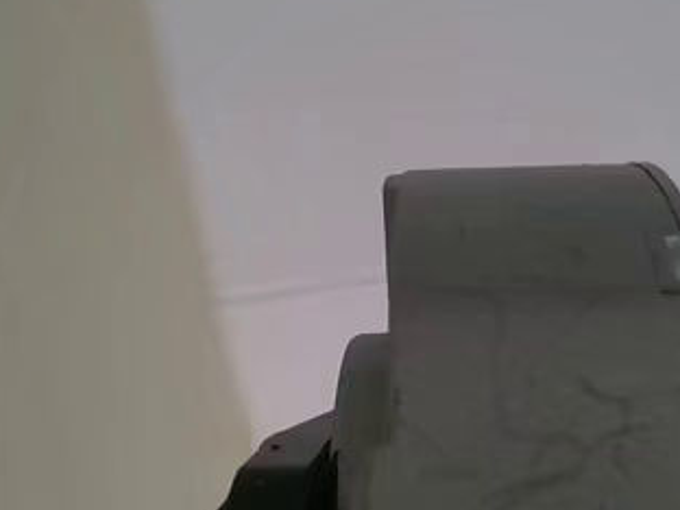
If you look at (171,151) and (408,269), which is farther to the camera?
(171,151)

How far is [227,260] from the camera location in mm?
654

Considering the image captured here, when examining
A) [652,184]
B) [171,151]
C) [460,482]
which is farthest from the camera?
[171,151]

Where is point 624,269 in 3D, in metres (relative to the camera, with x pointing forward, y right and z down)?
(0.081, 0.027, 0.001)

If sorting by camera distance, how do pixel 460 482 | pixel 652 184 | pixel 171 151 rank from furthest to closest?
pixel 171 151 → pixel 652 184 → pixel 460 482

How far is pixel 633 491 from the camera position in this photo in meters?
0.066

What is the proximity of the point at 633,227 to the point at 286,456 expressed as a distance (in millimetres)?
41

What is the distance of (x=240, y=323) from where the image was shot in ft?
2.192

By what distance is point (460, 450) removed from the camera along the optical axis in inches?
2.70

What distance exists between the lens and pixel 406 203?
8.9cm

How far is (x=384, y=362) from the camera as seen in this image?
0.294ft

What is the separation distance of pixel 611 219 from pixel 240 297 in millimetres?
587

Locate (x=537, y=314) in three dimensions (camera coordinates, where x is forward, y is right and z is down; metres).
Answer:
(0.076, 0.017, 0.005)

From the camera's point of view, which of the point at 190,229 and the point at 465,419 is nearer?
the point at 465,419

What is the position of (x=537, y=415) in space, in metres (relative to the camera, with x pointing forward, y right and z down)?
(0.070, 0.016, 0.013)

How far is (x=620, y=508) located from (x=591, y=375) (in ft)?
0.039

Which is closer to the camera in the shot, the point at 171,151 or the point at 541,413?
the point at 541,413

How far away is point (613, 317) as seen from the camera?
7.6cm

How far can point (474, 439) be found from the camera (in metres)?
0.069

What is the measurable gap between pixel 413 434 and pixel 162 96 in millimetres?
574

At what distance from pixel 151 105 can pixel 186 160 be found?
0.137ft

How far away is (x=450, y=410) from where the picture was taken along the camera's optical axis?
0.071 meters

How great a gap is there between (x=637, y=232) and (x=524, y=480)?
31mm
